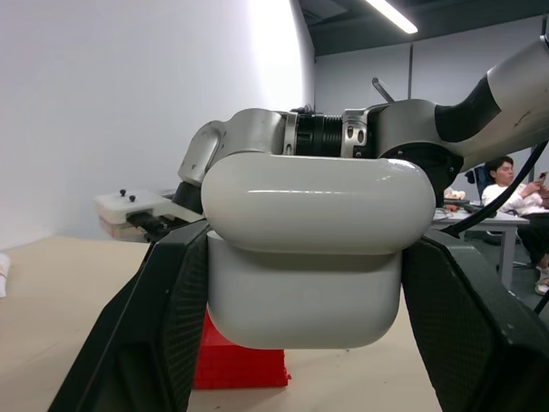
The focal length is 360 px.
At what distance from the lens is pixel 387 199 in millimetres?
75

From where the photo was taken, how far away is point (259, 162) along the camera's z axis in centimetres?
8.0

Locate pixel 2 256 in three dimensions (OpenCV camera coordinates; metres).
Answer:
(-0.439, 0.081, 0.569)

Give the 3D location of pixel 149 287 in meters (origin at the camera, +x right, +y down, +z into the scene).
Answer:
(-0.023, 0.015, 0.065)

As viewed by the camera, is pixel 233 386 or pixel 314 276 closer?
pixel 314 276

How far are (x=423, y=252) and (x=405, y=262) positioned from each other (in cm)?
1.1

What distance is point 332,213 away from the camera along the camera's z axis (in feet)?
0.247

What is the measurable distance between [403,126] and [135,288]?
253mm

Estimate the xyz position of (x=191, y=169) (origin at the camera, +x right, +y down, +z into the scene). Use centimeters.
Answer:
(-6.8, -3.0, 29.2)

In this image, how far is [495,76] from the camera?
251 millimetres

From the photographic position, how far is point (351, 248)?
7.9cm

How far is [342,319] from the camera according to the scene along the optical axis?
0.284 feet

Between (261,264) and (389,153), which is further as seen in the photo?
(389,153)

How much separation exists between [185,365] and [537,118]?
0.280 meters

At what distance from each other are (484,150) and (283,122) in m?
0.154

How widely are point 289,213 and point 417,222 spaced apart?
0.028 meters

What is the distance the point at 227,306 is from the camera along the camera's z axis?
8.7cm

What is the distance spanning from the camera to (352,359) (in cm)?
32.9

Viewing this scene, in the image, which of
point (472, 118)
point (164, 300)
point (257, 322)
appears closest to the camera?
point (164, 300)

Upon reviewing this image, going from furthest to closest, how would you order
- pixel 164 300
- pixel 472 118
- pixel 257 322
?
pixel 472 118 → pixel 257 322 → pixel 164 300

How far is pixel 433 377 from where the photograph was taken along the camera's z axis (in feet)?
0.254

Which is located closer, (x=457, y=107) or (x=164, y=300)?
(x=164, y=300)
